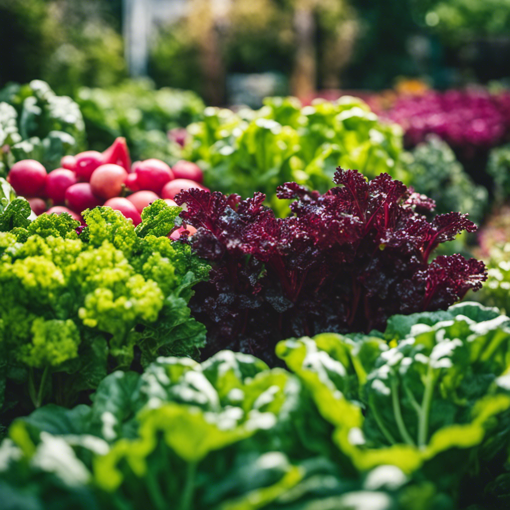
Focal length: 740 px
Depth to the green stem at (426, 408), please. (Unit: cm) The depth is 51.9 centimeters.
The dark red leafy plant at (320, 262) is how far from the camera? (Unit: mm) Roughly 608 millimeters.
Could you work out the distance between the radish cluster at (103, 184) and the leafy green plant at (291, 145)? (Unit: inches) That's roughly 8.9 inches.
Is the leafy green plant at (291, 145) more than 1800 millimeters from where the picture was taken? No
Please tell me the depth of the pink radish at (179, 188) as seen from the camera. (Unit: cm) That's 75.7 centimeters.
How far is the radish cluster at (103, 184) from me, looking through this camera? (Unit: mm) Roughly 733 millimeters from the viewpoint.
